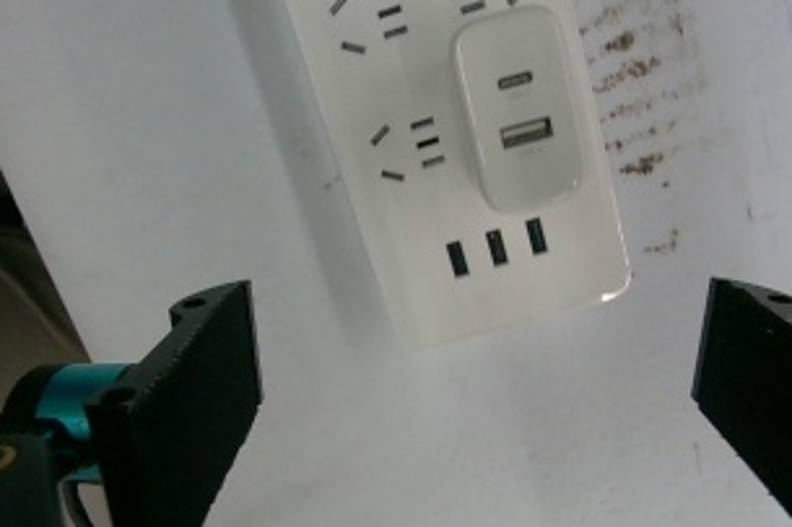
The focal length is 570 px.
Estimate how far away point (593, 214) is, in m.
0.190
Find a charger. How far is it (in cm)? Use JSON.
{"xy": [518, 105], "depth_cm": 18.1}
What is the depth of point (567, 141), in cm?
18.4
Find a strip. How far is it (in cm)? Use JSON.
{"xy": [411, 227], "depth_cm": 19.2}
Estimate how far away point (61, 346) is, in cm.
36.6
